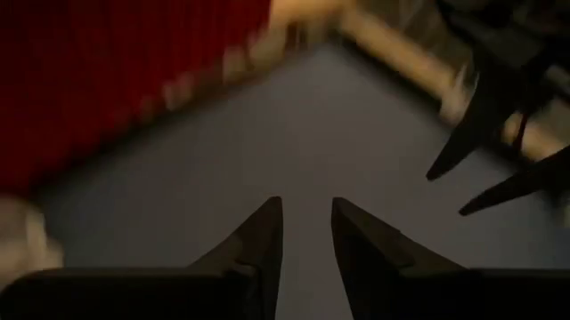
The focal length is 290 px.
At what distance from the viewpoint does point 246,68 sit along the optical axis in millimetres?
536

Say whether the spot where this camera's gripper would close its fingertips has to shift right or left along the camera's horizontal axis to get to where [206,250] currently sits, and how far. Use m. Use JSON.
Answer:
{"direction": "left", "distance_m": 0.103}

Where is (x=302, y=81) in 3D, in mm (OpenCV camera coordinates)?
(29, -160, 565)

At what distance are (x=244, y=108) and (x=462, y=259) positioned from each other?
40.5 cm

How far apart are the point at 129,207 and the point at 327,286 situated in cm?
25.1

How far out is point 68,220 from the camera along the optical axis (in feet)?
1.013

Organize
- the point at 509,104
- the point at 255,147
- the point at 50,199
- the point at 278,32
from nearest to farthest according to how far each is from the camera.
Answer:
1. the point at 509,104
2. the point at 50,199
3. the point at 255,147
4. the point at 278,32

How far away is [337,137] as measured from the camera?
496mm

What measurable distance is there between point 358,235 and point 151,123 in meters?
0.401

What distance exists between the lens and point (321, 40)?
2.187 feet

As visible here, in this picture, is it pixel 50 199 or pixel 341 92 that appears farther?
pixel 341 92

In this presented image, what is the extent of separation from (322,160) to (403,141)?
184 mm

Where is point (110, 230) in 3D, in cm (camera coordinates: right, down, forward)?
(-19.4, 7.5, 31.4)

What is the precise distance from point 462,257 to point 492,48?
362mm

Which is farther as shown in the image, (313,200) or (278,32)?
(278,32)

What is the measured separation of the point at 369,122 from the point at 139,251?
16.87 inches

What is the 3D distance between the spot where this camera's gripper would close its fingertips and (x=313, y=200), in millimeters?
301

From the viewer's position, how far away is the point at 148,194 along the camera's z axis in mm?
349

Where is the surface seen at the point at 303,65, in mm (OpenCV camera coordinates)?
(33, -202, 596)

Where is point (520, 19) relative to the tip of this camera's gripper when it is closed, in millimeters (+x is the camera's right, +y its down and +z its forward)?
(114, -96, 43)

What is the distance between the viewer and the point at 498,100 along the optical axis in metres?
0.155

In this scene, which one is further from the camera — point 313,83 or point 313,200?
point 313,83

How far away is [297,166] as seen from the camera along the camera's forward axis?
0.437m

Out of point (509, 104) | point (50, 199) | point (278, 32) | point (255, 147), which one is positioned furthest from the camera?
point (278, 32)

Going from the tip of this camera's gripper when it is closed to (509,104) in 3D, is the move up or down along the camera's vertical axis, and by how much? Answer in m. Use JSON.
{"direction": "up", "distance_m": 0.050}

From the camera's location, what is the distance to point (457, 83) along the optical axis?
67.4 centimetres

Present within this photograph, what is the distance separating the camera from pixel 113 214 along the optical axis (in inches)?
12.78
